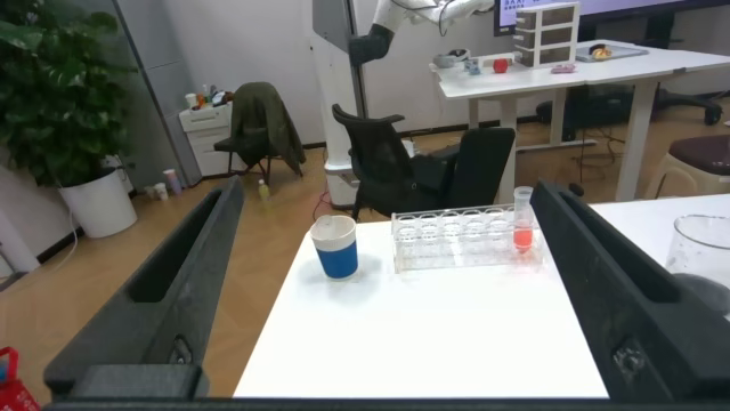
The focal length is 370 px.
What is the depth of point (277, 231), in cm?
227.0
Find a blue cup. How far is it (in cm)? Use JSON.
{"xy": [333, 228], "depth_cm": 62.6}
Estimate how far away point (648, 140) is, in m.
2.600
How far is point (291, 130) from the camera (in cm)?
280.8
